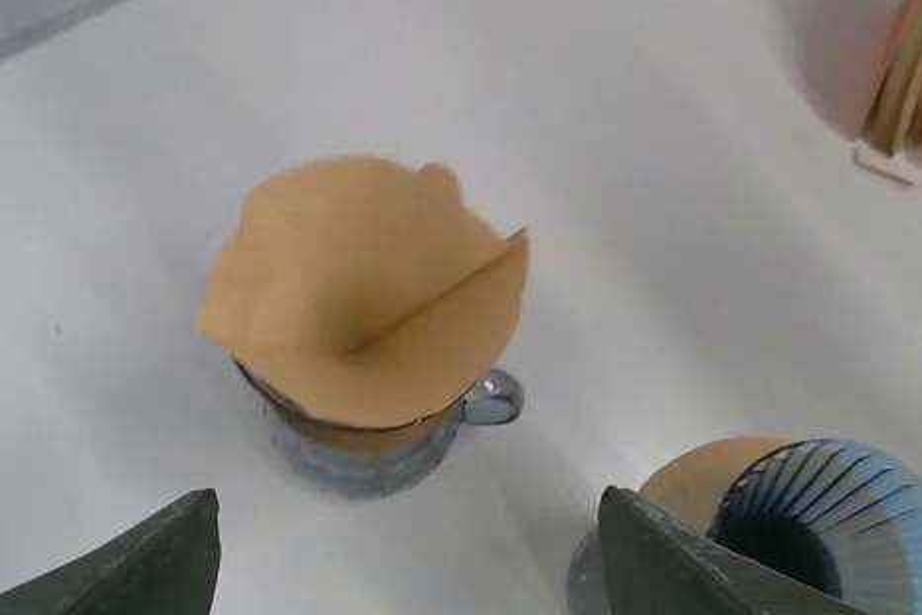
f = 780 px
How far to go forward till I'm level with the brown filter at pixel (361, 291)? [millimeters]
168 mm
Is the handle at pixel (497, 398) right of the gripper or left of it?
right
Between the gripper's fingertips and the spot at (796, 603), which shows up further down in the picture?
the spot at (796, 603)
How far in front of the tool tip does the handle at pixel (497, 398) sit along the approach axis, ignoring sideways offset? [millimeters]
165 mm
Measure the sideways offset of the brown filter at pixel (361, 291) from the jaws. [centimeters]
left by 2.2 cm
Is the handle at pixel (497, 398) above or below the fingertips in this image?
above
